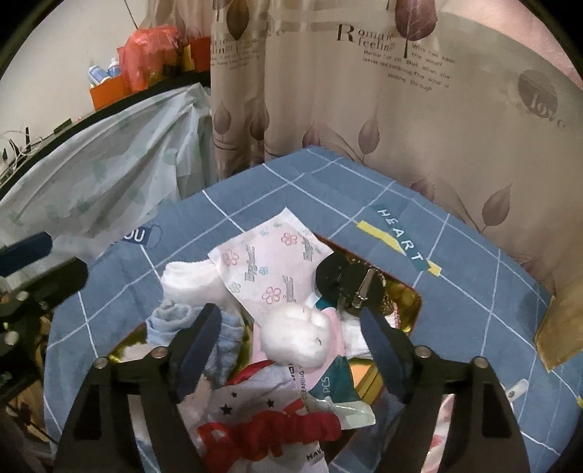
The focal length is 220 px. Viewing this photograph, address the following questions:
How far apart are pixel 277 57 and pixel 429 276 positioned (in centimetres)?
47.6

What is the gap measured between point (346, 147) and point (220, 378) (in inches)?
18.07

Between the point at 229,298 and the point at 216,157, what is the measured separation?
52.6cm

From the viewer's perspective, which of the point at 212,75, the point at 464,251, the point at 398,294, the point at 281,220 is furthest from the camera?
the point at 212,75

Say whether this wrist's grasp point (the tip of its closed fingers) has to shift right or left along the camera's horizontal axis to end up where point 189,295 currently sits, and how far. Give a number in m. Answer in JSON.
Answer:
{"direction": "left", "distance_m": 0.073}

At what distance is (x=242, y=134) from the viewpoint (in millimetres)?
576

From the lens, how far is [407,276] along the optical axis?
0.246 meters

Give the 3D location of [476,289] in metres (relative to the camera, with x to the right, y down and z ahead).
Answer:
(0.258, 0.058, 0.226)

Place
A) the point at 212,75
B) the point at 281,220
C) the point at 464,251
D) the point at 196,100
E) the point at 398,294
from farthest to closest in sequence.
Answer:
the point at 196,100
the point at 212,75
the point at 464,251
the point at 281,220
the point at 398,294

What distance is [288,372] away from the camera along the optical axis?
12.3cm

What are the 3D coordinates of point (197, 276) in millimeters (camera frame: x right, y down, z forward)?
(-67, 22, 152)

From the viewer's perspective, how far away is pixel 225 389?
117 millimetres

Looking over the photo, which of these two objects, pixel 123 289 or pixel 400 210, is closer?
pixel 123 289

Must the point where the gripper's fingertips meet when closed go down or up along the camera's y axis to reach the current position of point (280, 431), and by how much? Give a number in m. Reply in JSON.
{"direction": "down", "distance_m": 0.067}

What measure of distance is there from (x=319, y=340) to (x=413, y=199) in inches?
13.41

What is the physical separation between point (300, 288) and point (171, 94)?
2.258 ft

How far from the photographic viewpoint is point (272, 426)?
96mm

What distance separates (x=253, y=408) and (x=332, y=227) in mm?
243

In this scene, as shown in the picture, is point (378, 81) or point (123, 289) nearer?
point (123, 289)

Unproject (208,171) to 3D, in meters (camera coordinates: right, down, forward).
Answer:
(-0.275, -0.256, 0.695)

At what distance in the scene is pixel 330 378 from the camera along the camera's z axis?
125 millimetres

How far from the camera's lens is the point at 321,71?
0.351 metres

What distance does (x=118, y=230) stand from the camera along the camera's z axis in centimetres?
57.6

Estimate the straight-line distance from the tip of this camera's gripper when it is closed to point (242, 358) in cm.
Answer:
7.6

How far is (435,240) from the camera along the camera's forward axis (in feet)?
0.941

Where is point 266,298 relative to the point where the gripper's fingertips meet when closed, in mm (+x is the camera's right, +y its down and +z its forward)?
(-18, 1, 31)

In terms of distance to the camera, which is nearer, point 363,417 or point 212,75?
point 363,417
